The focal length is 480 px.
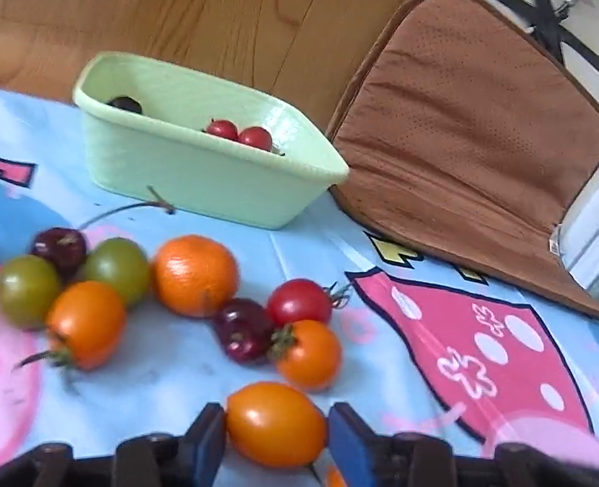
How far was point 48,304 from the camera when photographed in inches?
6.07

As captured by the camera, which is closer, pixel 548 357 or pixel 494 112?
pixel 548 357

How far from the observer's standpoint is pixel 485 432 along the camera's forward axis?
0.729 feet

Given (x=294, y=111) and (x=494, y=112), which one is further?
(x=494, y=112)

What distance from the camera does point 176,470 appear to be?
94 millimetres

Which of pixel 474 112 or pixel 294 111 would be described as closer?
pixel 294 111

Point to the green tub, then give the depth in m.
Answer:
(202,169), 0.255 m

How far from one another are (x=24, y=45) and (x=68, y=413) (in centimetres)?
35.2

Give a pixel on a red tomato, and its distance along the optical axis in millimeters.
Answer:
(300, 302), 211 millimeters

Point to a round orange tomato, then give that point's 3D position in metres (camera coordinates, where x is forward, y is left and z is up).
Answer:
[309, 353], at (0.187, -0.004, -0.043)

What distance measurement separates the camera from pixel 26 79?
1.140ft

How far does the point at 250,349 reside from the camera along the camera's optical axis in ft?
0.613

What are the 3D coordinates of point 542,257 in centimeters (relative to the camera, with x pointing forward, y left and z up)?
(55.0, -30.5, -1.1)

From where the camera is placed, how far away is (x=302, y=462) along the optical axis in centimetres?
14.1

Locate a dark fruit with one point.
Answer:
[126, 106]

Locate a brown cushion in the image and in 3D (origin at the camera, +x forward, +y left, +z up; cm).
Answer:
(472, 144), at (50.1, -19.1, 11.3)

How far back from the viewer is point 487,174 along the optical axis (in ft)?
1.738

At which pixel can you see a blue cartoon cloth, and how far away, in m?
(157, 376), 0.170 m

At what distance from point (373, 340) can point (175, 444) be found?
0.158 meters

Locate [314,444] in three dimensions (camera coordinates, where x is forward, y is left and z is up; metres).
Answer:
(0.141, -0.005, -0.063)

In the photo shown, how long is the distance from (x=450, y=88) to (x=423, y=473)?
0.442 metres

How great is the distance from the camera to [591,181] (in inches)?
23.49

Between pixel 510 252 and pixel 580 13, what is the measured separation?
30.0 centimetres
